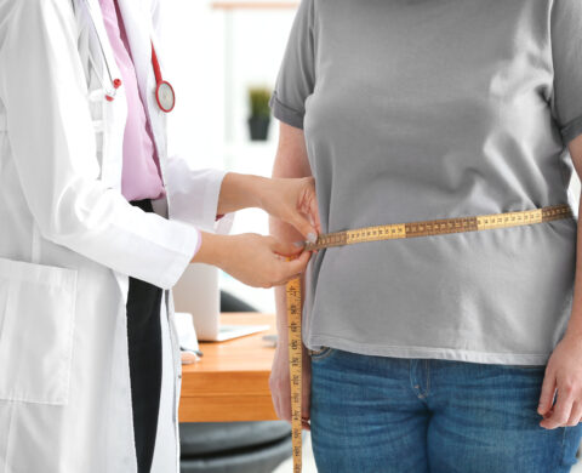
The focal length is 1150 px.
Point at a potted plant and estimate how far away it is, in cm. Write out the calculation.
Location: (260, 113)
Endpoints: (258, 140), (260, 87)
Size in pixels = √((260 − 258)² + (140 − 87)²) = 53 px
Actual size ≈ 17.0 cm
Depth = focal length × actual size ÷ size in pixels = 1150 × 17.0 ÷ 53 = 368.9 cm
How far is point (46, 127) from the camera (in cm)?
124.1
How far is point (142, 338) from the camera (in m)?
1.37
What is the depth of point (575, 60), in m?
1.24
